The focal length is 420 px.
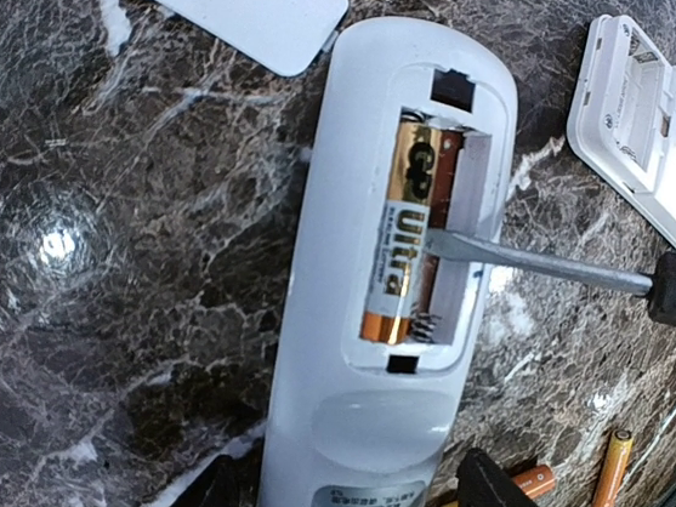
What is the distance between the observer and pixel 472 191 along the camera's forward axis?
83mm

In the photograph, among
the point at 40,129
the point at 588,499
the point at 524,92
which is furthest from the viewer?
the point at 588,499

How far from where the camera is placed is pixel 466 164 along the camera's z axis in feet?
0.277

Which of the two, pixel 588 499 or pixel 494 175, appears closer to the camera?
pixel 494 175

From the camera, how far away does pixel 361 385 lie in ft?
0.258

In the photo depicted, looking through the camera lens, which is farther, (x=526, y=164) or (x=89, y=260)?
(x=526, y=164)

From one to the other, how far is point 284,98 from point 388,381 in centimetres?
6.4

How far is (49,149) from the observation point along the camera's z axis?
74mm

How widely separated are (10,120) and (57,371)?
0.193 ft

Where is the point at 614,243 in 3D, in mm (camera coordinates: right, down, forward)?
(96, -4, 122)

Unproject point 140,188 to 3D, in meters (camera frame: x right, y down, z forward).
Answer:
(-0.042, -0.014, 0.081)

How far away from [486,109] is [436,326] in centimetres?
4.7

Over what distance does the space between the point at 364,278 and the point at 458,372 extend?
0.030 meters

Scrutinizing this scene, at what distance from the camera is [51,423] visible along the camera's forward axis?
8.1 centimetres

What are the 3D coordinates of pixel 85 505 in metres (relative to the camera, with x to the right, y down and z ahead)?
(-0.069, 0.069, 0.085)

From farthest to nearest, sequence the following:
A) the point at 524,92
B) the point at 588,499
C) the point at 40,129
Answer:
the point at 588,499 → the point at 524,92 → the point at 40,129

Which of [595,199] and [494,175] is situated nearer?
[494,175]

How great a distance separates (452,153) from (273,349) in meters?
0.060

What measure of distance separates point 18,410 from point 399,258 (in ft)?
0.325

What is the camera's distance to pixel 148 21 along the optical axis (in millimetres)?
76

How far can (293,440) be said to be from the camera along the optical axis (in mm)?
81

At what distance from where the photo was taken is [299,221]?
92 mm

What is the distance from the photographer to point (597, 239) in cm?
11.9
